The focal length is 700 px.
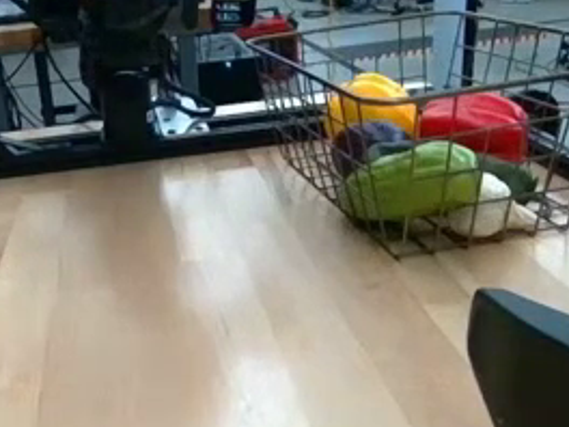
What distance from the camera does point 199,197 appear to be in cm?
66.2

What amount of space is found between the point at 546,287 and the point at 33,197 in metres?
0.470

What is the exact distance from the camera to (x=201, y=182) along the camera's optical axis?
700 mm

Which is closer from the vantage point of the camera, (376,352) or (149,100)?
(376,352)

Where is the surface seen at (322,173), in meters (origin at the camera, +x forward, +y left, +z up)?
(0.681, -0.032, 0.037)

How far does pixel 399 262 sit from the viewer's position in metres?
0.527

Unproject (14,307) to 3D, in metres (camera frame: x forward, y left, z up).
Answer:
(0.478, 0.193, -0.068)

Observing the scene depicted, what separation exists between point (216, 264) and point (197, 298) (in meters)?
0.053

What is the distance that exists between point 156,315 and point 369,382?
14.8cm

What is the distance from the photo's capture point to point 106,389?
1.246ft

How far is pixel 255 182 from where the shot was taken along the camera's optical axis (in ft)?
2.270

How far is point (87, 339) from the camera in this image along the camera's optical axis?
434 mm

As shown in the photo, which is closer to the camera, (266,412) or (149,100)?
(266,412)

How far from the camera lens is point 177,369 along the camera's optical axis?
402 millimetres

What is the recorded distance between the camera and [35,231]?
604 millimetres

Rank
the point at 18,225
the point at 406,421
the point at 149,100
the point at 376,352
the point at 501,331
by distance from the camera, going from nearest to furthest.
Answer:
the point at 501,331 < the point at 406,421 < the point at 376,352 < the point at 18,225 < the point at 149,100

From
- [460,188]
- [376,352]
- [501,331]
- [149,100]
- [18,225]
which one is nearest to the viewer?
[501,331]

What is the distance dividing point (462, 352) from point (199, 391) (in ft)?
0.490

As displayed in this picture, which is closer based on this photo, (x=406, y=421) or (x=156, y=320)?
(x=406, y=421)

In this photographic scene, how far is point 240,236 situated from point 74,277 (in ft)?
0.453

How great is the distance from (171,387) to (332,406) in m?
0.087

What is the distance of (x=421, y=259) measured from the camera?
0.530 m

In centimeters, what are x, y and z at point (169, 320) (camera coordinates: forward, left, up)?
(45.9, 7.6, -7.0)
